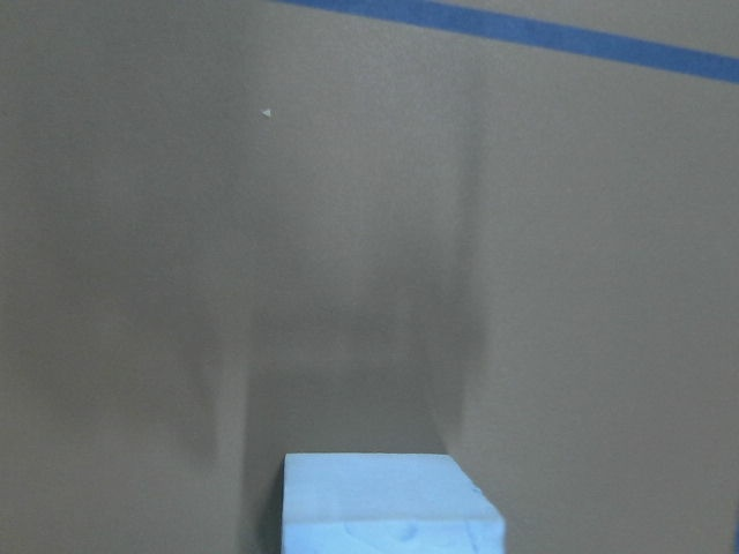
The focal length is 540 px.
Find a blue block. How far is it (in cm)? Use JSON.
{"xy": [350, 502], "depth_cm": 15.6}
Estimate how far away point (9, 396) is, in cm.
18.1
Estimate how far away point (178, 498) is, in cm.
19.0
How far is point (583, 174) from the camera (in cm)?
20.5
